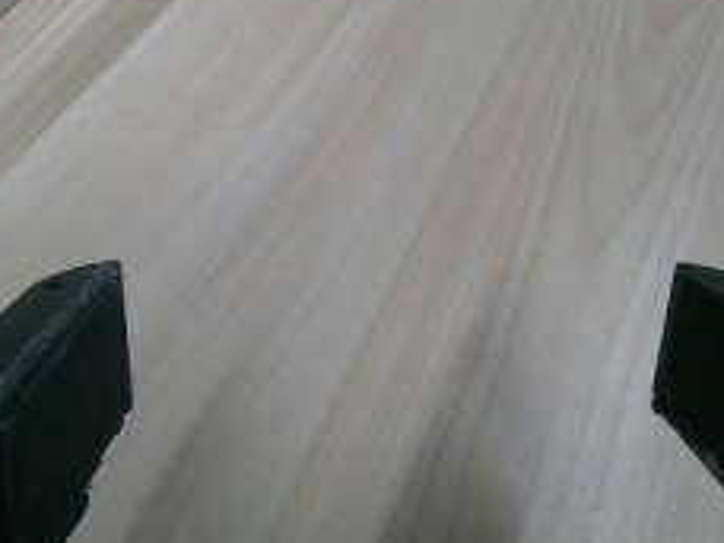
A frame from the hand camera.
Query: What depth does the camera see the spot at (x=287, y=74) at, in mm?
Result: 166 millimeters
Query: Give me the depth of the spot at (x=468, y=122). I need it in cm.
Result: 17 centimeters
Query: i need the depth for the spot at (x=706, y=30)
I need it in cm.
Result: 20 centimeters
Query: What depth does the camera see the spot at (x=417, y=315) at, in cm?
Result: 14 centimeters
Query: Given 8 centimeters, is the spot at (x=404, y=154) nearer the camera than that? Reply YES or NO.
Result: NO
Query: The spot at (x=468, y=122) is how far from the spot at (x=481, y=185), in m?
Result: 0.02 meters
